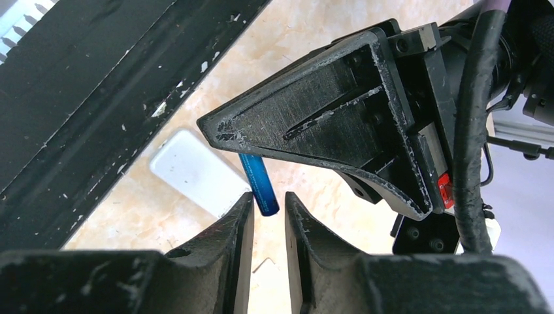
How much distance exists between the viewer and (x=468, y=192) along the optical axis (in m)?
0.094

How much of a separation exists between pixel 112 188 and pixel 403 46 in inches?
10.66

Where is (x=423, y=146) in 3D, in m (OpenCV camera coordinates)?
(0.069, -0.006, 0.134)

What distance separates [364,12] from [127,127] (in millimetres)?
328

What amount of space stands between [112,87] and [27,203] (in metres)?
0.119

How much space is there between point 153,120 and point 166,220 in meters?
0.112

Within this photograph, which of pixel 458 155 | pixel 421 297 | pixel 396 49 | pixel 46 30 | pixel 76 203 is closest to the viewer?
pixel 421 297

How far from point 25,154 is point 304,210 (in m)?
0.236

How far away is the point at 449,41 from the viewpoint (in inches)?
5.91

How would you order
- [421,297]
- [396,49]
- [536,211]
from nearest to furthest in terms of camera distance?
[421,297] < [396,49] < [536,211]

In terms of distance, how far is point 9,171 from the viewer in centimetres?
21.8

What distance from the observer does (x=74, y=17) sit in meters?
0.212

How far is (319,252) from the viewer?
0.242 feet

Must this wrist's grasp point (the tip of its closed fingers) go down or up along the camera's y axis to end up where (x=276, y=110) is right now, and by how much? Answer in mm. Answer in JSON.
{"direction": "up", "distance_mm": 42}

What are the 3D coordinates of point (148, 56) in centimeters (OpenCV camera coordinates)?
(-11.5, -9.2, 25.1)

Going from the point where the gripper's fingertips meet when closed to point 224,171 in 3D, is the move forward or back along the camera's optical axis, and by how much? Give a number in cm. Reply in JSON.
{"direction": "forward", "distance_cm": 16.4}

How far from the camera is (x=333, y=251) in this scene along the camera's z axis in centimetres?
7.5

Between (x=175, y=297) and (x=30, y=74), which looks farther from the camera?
(x=30, y=74)

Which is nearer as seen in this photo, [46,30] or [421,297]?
[421,297]

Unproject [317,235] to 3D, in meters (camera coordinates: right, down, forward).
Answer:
(0.013, 0.024, 0.089)

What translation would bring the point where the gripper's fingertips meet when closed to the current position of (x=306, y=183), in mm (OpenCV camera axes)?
(47, 15, 266)

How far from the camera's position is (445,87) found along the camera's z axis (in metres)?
0.127

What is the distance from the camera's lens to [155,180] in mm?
291

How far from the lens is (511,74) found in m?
0.156

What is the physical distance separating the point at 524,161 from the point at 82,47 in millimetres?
939

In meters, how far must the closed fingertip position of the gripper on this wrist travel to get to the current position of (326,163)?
0.036
